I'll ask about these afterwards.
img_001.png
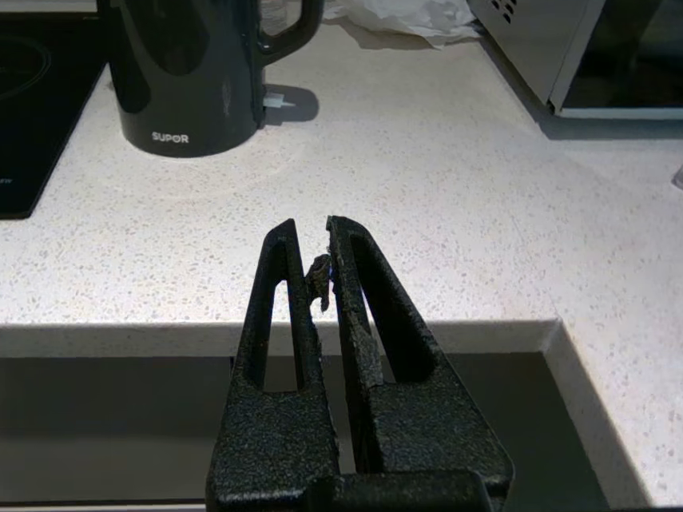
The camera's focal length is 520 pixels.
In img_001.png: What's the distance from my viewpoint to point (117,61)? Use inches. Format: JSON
{"estimate_in": 15.9}
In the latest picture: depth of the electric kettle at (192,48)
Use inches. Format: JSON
{"estimate_in": 15.4}
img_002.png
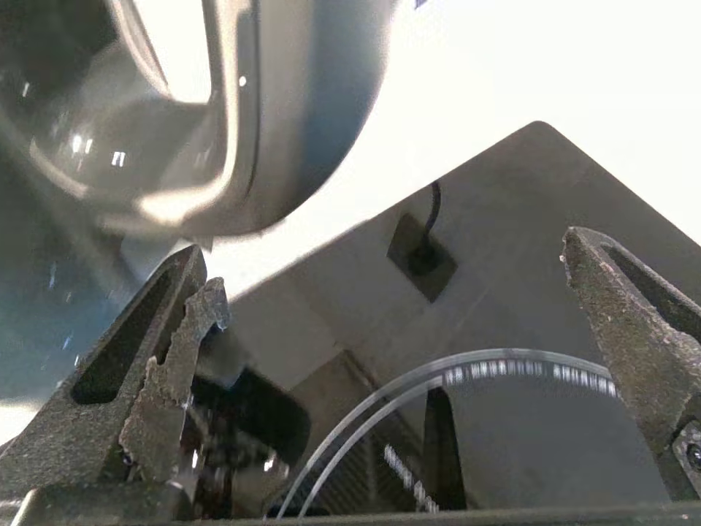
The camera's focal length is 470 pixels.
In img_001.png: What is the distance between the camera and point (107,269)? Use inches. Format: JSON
{"estimate_in": 14.0}
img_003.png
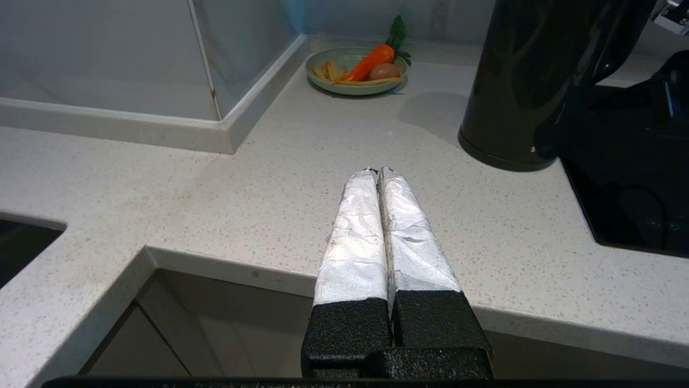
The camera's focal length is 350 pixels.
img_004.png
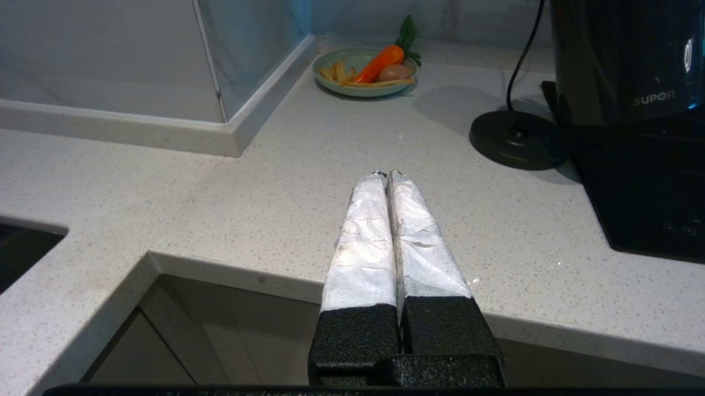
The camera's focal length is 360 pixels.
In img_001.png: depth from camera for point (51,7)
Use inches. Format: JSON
{"estimate_in": 26.8}
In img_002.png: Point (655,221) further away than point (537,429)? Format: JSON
{"estimate": true}
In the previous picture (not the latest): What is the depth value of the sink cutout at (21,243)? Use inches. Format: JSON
{"estimate_in": 15.6}
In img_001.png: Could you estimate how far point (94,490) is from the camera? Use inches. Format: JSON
{"estimate_in": 23.0}
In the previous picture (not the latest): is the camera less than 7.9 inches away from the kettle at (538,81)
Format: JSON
{"estimate": false}
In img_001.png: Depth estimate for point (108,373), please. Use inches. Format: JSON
{"estimate_in": 15.9}
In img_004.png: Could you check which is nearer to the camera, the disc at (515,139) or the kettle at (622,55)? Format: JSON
{"estimate": "kettle"}
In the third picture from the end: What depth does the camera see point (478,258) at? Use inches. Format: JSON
{"estimate_in": 7.3}
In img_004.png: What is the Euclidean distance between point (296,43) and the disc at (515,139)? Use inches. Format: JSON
{"estimate_in": 17.7}
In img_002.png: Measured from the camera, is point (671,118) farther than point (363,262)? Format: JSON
{"estimate": true}
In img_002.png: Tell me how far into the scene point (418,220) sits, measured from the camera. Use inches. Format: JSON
{"estimate_in": 7.6}
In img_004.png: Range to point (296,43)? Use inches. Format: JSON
{"estimate_in": 27.3}
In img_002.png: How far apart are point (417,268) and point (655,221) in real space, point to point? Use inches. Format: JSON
{"estimate_in": 4.5}
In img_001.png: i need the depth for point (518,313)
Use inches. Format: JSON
{"estimate_in": 14.3}
